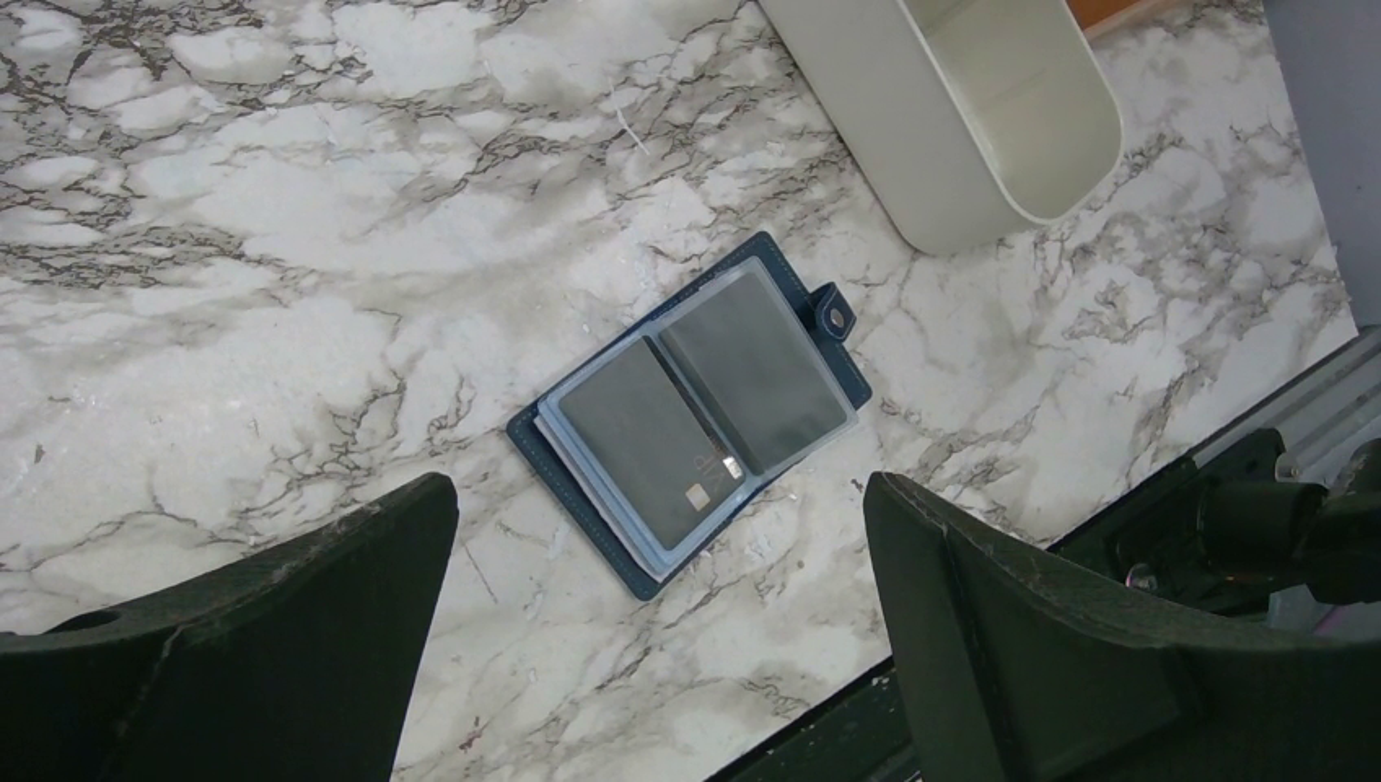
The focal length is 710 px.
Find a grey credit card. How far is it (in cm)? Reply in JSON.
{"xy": [673, 471], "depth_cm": 32.3}
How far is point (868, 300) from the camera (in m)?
0.388
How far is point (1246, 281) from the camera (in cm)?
53.1
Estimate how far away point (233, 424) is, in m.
0.266
